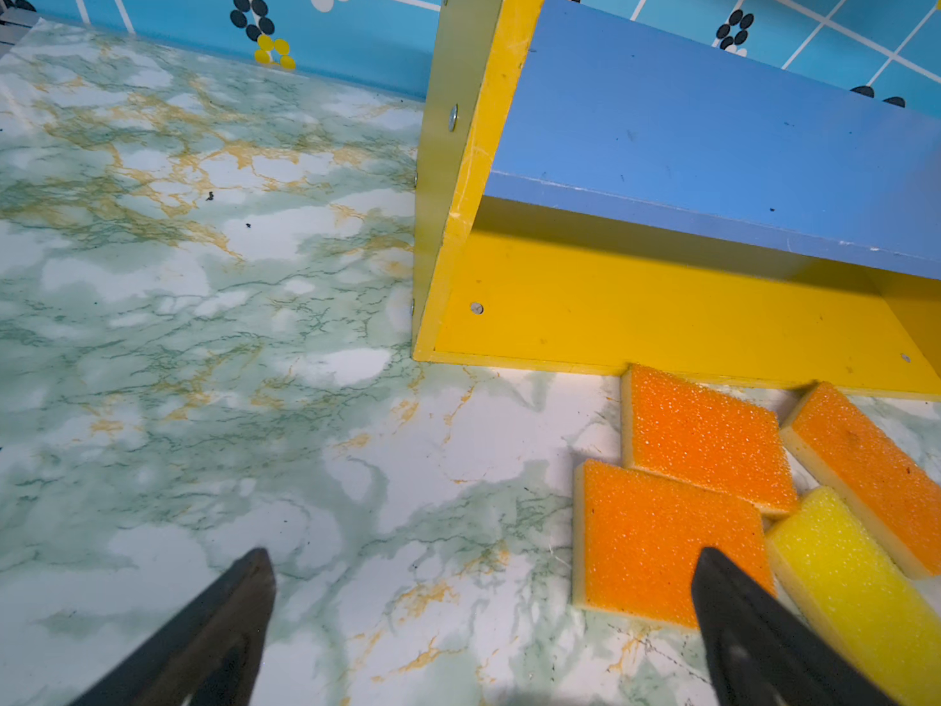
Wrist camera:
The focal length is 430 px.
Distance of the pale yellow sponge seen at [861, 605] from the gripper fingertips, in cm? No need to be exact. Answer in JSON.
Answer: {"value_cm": 30}
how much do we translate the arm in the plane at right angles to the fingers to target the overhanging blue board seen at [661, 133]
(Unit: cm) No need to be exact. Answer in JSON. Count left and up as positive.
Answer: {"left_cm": -10, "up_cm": 7}
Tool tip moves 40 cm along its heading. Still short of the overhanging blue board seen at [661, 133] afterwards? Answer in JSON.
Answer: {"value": false}
